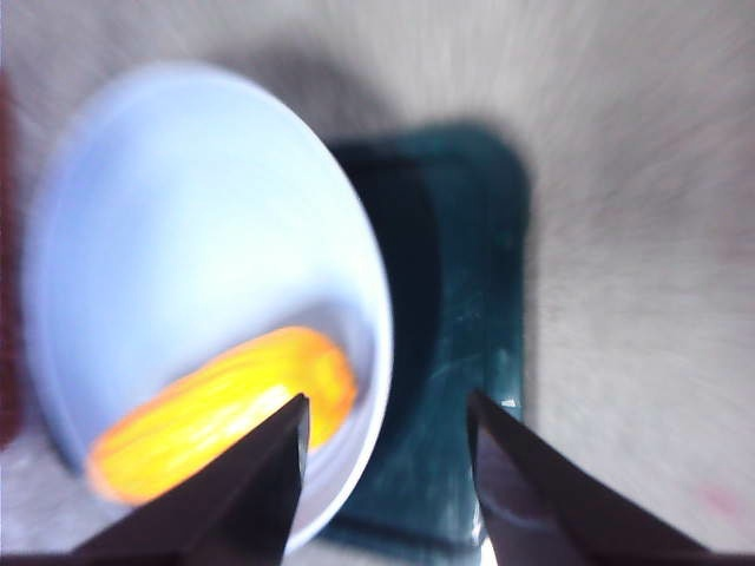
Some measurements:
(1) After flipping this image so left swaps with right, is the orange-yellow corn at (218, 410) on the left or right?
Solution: right
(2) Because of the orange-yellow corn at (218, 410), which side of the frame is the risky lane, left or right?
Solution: left
